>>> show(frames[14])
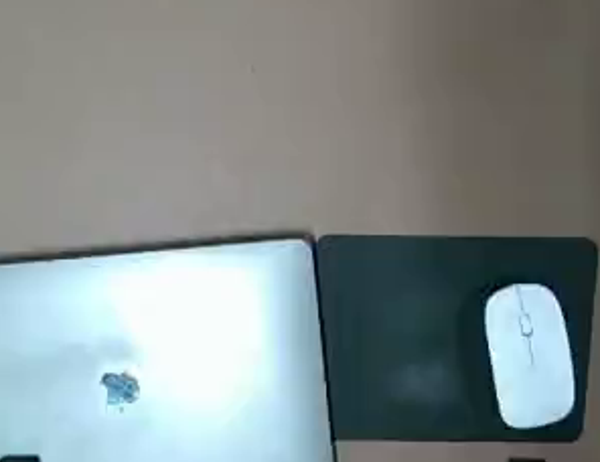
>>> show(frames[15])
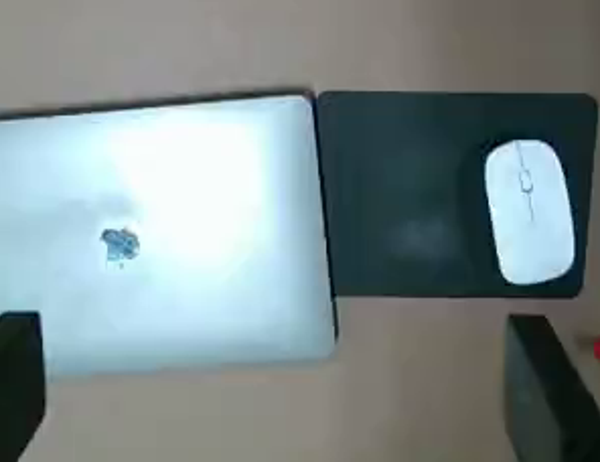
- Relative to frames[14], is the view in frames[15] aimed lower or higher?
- lower
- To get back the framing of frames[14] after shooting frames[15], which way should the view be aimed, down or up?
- up
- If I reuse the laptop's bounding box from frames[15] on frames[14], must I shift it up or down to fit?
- down
